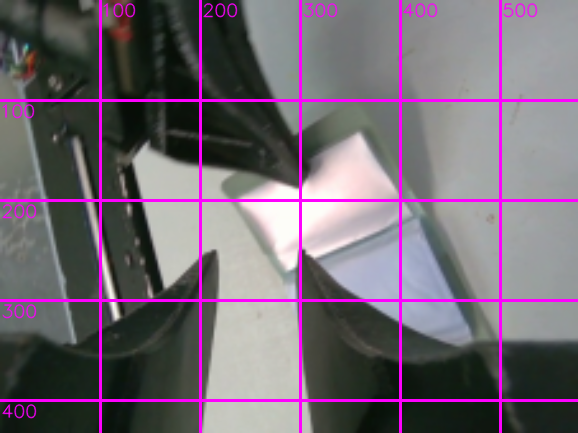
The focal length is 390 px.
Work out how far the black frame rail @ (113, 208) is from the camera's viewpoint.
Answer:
13.7 inches
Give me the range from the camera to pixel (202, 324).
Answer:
3.2 inches
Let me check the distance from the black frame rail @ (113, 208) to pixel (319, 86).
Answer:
8.6 inches
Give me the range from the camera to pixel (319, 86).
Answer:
10.1 inches
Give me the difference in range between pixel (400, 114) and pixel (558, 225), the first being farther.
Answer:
1.3 inches
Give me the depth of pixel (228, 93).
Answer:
6.7 inches
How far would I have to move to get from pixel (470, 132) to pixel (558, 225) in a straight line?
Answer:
2.5 inches
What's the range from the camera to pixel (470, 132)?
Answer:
8.5 inches
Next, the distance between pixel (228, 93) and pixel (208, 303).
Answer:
4.3 inches
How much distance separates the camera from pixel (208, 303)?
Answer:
3.7 inches
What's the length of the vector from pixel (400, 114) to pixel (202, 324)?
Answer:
7.6 inches
